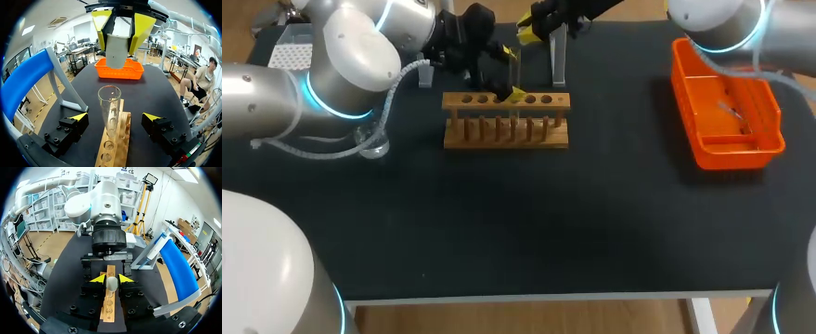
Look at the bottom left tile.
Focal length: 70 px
(1) Which is closest to the camera between the spot at pixel (x=152, y=255) and the spot at pixel (x=58, y=210)?
Solution: The spot at pixel (x=152, y=255)
(2) Which is farther out, the spot at pixel (x=49, y=247) or the spot at pixel (x=150, y=223)?
Solution: The spot at pixel (x=150, y=223)
(3) The spot at pixel (x=152, y=255) from the spot at pixel (x=60, y=258), distance?
Solution: 0.52 m
(4) Could you estimate how far the spot at pixel (x=102, y=185) is from the camera?
Solution: 0.17 m
(5) What's the 3D distance the spot at pixel (x=58, y=210) to the spot at pixel (x=150, y=223)?
Solution: 2.96 m
(6) What distance is the spot at pixel (x=60, y=258) from the camera at?
Solution: 0.40 m
